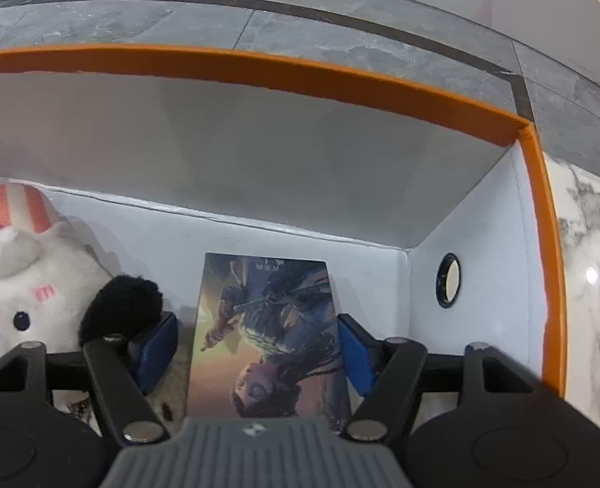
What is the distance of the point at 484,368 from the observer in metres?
0.087

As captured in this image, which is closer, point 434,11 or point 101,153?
point 101,153

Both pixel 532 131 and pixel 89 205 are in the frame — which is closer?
pixel 532 131

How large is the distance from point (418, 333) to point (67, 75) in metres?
0.186

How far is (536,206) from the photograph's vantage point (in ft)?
0.322

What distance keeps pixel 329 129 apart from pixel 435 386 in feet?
0.281

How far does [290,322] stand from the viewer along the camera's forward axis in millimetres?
132

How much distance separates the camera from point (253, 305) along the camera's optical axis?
134 mm

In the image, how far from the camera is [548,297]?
87 mm

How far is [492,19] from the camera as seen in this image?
952 millimetres

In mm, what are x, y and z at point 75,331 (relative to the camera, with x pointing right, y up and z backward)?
(-79, -32, -117)

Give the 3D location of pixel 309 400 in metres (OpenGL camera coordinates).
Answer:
(0.004, -0.051, -0.117)

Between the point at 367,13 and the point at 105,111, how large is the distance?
1.041 metres

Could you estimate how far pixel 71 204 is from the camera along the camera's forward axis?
0.196 meters

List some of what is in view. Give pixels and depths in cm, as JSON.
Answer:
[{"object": "round black-ringed disc", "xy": [448, 280], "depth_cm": 15.6}, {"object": "small picture box", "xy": [268, 336], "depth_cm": 12.8}, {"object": "white bunny plush", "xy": [24, 295], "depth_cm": 11.1}, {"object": "black furry toy", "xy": [121, 305], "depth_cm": 12.4}]

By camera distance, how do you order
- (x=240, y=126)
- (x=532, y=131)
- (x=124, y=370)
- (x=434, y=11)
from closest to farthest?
(x=124, y=370) < (x=532, y=131) < (x=240, y=126) < (x=434, y=11)

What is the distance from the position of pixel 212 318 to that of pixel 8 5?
1560 millimetres

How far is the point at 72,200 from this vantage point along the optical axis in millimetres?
196
